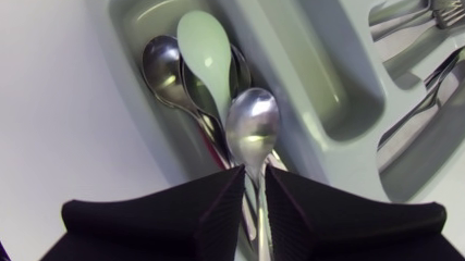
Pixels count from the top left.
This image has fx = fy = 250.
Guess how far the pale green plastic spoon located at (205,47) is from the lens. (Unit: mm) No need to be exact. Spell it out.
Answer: One hundred twelve millimetres
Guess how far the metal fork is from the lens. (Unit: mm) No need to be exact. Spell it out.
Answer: One hundred ninety-eight millimetres
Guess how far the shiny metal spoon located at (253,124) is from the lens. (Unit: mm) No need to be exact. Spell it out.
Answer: One hundred eight millimetres
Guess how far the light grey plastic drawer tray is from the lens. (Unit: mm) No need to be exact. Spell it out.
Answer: One hundred forty-two millimetres
